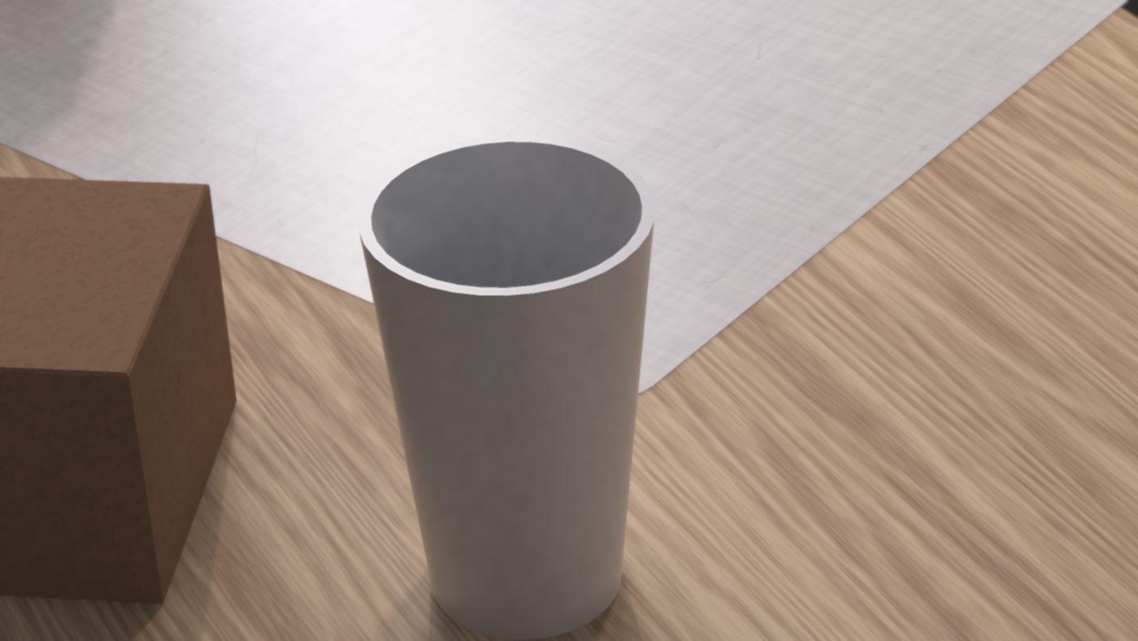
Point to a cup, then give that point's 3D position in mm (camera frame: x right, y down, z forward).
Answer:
(514, 368), at (-12, 11, 624)

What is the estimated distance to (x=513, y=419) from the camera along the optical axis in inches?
24.95

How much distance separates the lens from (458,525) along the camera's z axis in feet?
2.169

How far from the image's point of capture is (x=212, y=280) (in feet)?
2.402

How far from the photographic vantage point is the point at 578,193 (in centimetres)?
66.5

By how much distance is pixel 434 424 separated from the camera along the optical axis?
0.643 meters

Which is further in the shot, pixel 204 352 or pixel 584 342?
pixel 204 352

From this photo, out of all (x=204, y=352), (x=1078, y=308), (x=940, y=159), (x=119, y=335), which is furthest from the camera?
(x=940, y=159)

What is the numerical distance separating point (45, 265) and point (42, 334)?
3.1 centimetres

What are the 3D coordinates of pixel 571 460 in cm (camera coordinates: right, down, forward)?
(0.1, 3.2, 64.6)

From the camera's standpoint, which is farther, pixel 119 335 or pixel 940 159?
pixel 940 159

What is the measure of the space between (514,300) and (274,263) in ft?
0.734

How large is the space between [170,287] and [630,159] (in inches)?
8.40

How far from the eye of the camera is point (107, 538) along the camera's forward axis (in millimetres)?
685

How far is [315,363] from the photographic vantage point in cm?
77.9

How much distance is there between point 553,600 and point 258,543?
0.286ft

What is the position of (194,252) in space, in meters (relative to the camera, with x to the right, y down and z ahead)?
(-0.096, -0.017, 0.712)

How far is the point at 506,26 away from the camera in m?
0.936
